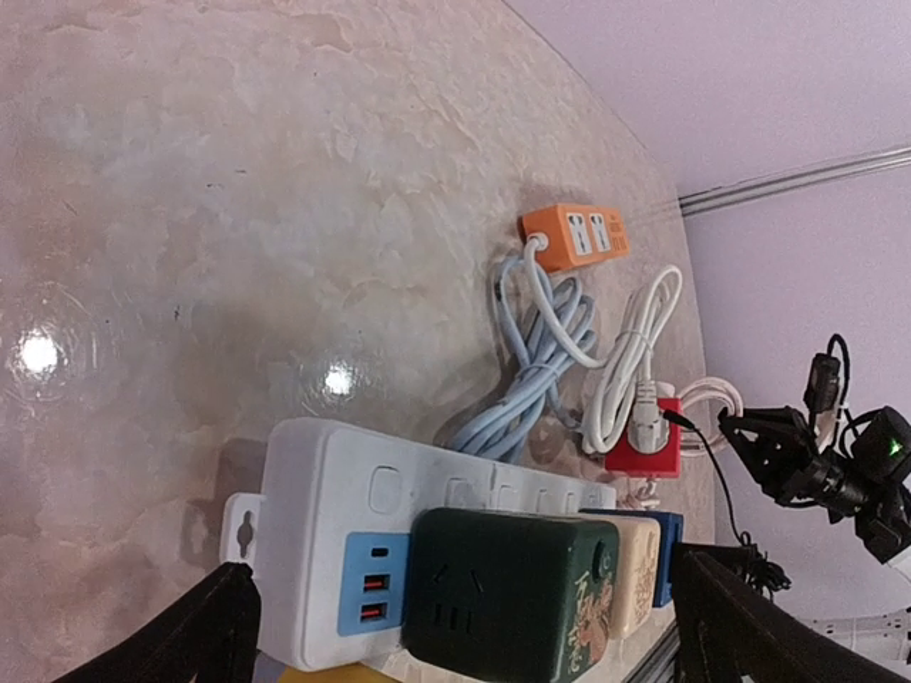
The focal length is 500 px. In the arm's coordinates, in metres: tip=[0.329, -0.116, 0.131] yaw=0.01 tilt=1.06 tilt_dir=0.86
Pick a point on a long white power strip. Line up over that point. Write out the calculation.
Long white power strip: pixel (323, 532)
Going straight down, the gripper lands at: (311, 557)
Error right in the image ≈ 0.004 m
Error up in the image ≈ 0.007 m
Image right, in the arm's axes = (cos(yaw), sin(yaw)) = (cos(0.01), sin(0.01)) = (1.000, 0.010)
Image up, in the arm's axes = (-sin(yaw), cos(yaw)) = (-0.010, 1.000)
Move = error right * image right + error up * image up = 0.004 * (1.000, 0.010) + 0.007 * (-0.010, 1.000) = (0.004, 0.007) m
New position = tip + move = (0.329, -0.116) + (0.004, 0.007) = (0.333, -0.109) m
Distance to move = sqrt(0.004^2 + 0.007^2) = 0.008 m
Lined up already (within 0.02 m)? 0.008 < 0.02, so yes
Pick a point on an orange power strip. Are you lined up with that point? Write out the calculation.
Orange power strip: pixel (587, 235)
Going straight down, the gripper lands at: (311, 557)
Error right in the image ≈ 0.265 m
Error up in the image ≈ 0.208 m
Image right, in the arm's axes = (cos(yaw), sin(yaw)) = (cos(0.01), sin(0.01)) = (1.000, 0.010)
Image up, in the arm's axes = (-sin(yaw), cos(yaw)) = (-0.010, 1.000)
Move = error right * image right + error up * image up = 0.265 * (1.000, 0.010) + 0.208 * (-0.010, 1.000) = (0.263, 0.211) m
New position = tip + move = (0.329, -0.116) + (0.263, 0.211) = (0.592, 0.095) m
Distance to move = sqrt(0.263^2 + 0.211^2) = 0.337 m
Lined up (within 0.02 m)? 0.337 >= 0.02, so no
